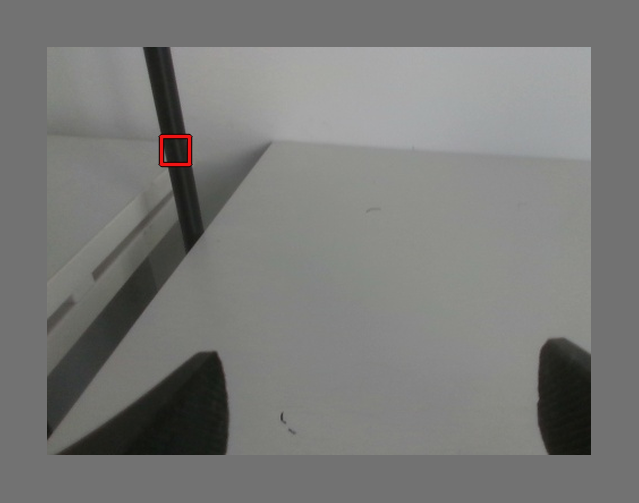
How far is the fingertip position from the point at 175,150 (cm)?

34.2

